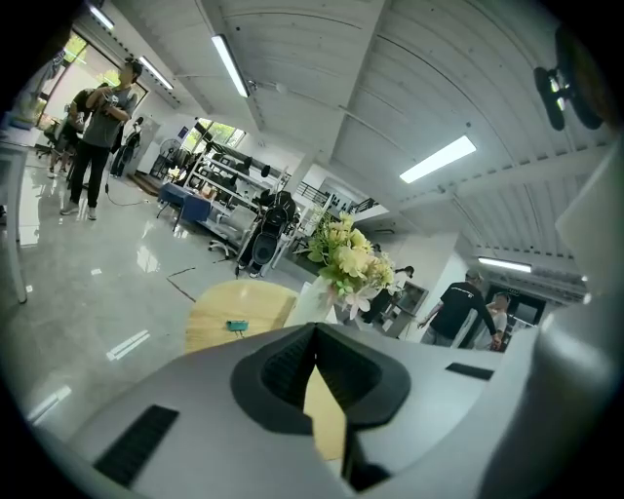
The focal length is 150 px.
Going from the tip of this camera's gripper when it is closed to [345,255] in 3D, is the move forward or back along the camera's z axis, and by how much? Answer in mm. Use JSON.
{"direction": "forward", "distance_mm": 147}

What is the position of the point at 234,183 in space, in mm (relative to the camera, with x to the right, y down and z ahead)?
(-1544, -1345, 2583)

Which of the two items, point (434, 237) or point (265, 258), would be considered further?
point (434, 237)

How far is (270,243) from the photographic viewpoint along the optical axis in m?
2.003

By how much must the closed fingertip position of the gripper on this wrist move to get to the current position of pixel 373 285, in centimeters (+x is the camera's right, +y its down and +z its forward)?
(11.4, 1.4, 16.3)

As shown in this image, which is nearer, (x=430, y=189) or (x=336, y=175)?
(x=430, y=189)

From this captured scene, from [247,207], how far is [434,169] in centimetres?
314.8

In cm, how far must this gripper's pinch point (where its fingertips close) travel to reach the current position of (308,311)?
18.0

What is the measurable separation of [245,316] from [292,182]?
320.0 centimetres

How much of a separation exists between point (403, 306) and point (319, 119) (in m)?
4.142

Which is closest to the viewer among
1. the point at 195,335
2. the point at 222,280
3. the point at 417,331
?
the point at 195,335

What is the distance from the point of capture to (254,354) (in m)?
0.064

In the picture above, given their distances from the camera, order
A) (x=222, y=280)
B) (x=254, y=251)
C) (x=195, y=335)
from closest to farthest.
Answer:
(x=195, y=335), (x=222, y=280), (x=254, y=251)

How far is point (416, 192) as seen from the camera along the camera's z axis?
2462 millimetres

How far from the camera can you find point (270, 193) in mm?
2504

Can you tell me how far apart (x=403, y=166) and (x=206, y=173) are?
3.966 metres

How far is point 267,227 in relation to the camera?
1972mm

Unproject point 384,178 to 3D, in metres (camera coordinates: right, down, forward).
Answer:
(1.517, -1.513, 2.712)

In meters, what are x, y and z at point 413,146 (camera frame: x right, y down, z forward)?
(1.445, -1.485, 1.577)

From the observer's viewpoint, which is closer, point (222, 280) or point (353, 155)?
point (222, 280)

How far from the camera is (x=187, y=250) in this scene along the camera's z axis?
1.675m

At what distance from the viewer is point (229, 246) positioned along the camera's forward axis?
2.453 meters

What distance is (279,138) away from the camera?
9.716 feet

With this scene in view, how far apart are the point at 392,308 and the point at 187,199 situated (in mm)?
4385

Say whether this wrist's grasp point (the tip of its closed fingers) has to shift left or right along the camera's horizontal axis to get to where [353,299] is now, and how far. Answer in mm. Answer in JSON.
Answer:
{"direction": "right", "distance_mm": 65}

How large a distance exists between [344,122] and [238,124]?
289.5 centimetres

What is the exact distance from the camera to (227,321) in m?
0.282
